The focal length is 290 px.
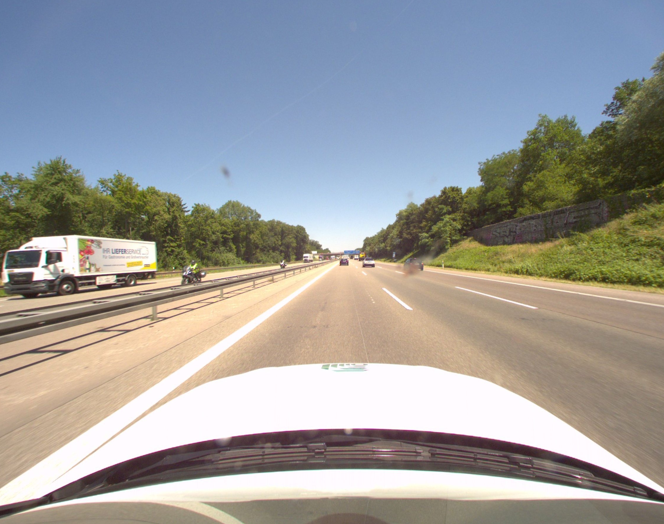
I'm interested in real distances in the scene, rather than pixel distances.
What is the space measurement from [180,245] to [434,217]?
198 ft

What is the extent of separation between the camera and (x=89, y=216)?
2318 inches

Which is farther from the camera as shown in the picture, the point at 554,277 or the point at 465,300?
the point at 554,277

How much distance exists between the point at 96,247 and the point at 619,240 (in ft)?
112

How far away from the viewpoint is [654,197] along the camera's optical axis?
1933 centimetres

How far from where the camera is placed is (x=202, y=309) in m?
9.01

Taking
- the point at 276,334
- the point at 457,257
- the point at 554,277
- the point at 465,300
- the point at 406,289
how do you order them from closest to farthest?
the point at 276,334 → the point at 465,300 → the point at 406,289 → the point at 554,277 → the point at 457,257

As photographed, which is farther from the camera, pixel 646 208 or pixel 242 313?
pixel 646 208

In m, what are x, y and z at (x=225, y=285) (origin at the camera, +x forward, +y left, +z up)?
(11.11, 4.04, -0.87)

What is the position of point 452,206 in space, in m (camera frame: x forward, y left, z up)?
(54.73, -23.64, 10.76)

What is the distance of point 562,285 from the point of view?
13.9m

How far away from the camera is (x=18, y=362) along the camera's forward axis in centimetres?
458

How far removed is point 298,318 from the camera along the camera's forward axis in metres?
7.32

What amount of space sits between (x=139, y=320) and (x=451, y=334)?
7563 mm

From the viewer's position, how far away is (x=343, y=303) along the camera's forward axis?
9583mm

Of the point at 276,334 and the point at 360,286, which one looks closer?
the point at 276,334

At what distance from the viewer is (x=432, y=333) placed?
5.56 meters

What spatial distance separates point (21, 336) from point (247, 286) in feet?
39.6

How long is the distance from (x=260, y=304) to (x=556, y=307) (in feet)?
30.0

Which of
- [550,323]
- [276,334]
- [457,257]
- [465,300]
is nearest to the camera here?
[276,334]

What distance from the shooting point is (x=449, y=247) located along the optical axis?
5160 cm

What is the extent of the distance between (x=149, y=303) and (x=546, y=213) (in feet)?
117

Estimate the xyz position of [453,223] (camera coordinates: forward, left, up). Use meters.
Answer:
(51.35, -22.26, 7.09)
